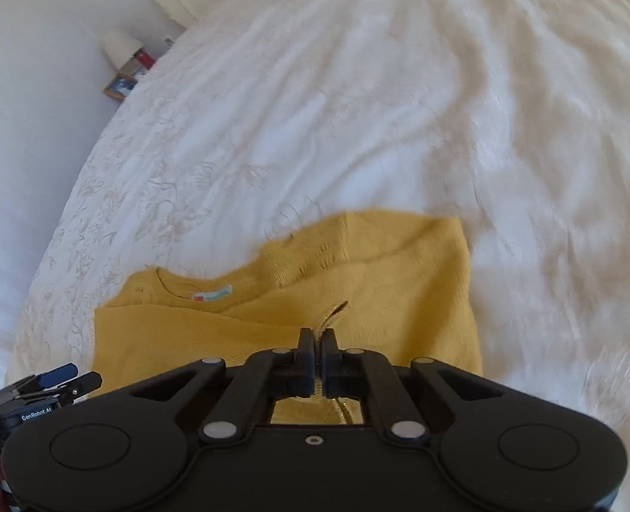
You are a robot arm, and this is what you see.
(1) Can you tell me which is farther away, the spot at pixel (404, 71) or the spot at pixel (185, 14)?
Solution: the spot at pixel (185, 14)
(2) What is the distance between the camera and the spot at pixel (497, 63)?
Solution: 9.2 inches
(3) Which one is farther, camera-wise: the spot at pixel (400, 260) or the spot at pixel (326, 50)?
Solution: the spot at pixel (326, 50)
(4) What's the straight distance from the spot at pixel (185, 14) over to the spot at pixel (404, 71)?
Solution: 60.5 inches
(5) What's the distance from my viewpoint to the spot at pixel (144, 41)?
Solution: 51.8 inches
